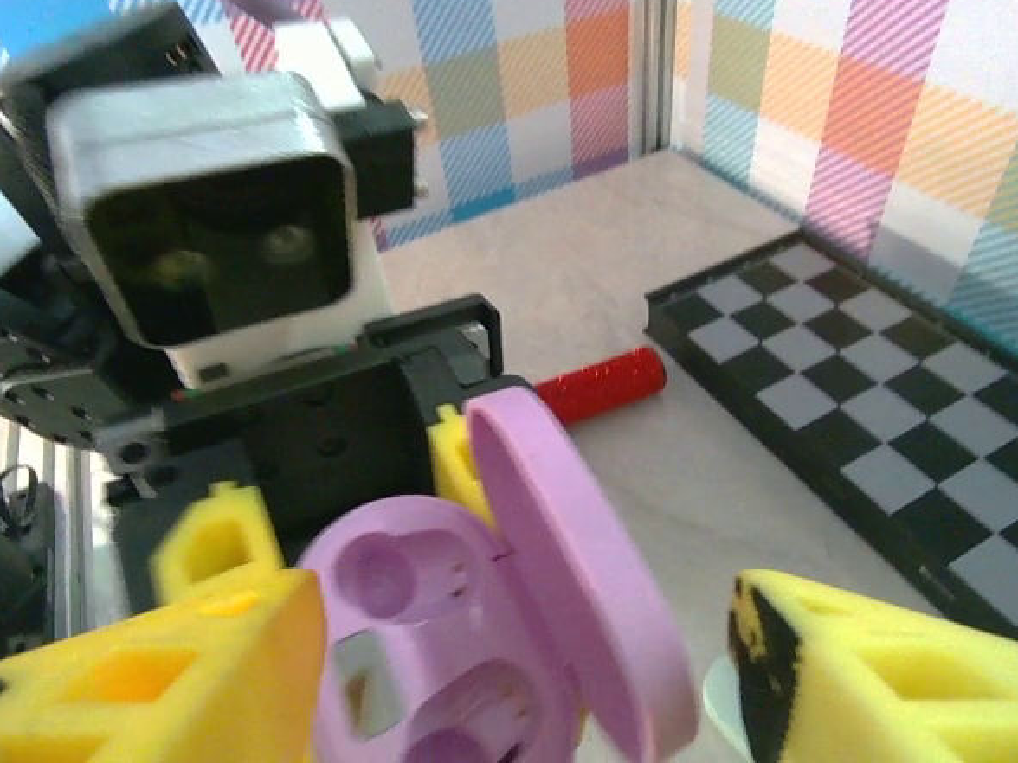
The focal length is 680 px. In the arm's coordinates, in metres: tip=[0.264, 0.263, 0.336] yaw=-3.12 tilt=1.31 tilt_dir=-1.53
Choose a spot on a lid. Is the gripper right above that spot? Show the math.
Lid: pixel (596, 594)
Where the gripper would land: (536, 674)
Error right in the picture ≈ 0.009 m
Error up in the picture ≈ -0.005 m (as if seen from straight overhead; perspective puts the point's pixel above the landing spot)
Picture right, in the arm's axes = (cos(yaw), sin(yaw)) = (cos(-3.12), sin(-3.12)) = (-1.000, -0.022)
Picture up, in the arm's axes = (-sin(yaw), cos(yaw)) = (0.022, -1.000)
Move = error right · picture right + error up · picture up = 0.009 · (-1.000, -0.022) + (-0.005) · (0.022, -1.000) = (-0.009, 0.005) m
Goal = tip + move = (0.264, 0.263) + (-0.009, 0.005) = (0.255, 0.268) m
Distance to move = √((-0.009)² + 0.005²) = 0.010 m
Lined up (within 0.02 m)? 0.010 < 0.02, so yes
